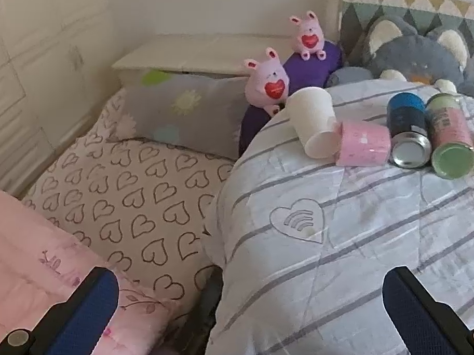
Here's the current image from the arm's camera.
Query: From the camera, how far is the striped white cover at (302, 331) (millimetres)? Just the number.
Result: 279
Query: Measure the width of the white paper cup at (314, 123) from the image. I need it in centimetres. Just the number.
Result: 5.7
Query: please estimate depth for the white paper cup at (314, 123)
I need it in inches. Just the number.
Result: 16.2
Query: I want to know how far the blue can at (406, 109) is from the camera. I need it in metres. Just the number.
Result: 0.406
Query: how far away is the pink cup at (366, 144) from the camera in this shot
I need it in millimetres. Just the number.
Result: 381
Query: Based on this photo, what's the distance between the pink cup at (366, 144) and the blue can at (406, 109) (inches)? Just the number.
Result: 3.8
